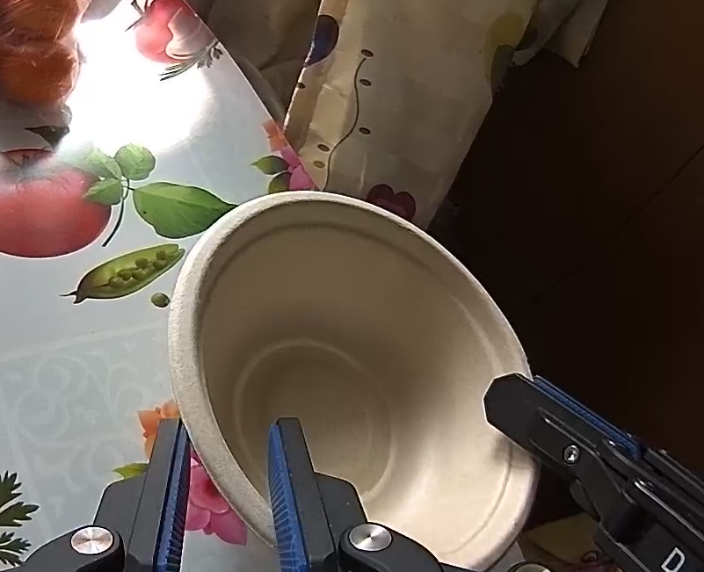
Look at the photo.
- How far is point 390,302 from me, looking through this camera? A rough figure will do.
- 20 cm or so.
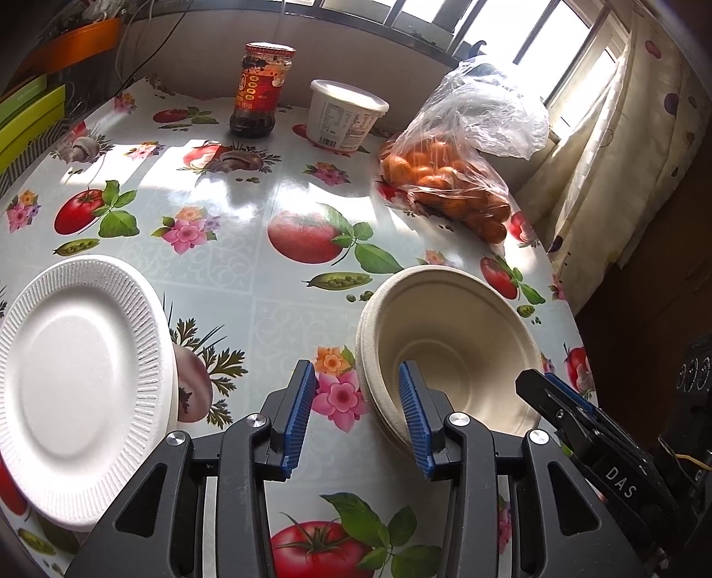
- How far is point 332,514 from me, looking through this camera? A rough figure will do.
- 12 cm or so.
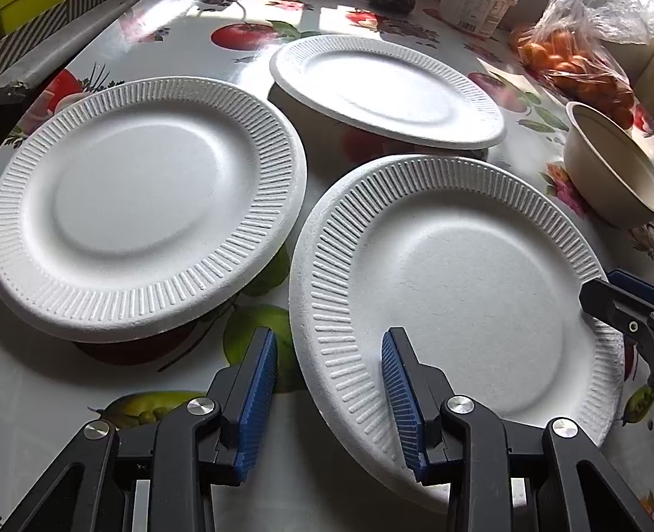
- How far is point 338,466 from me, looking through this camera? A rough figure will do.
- 11 cm or so.
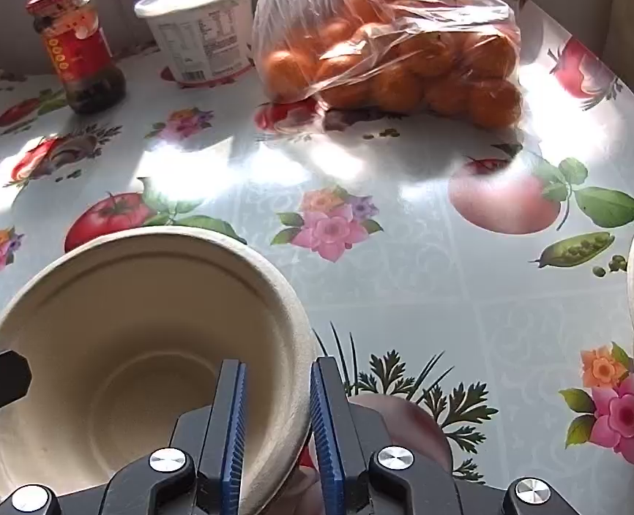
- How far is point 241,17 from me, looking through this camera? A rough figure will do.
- 36 cm or so.
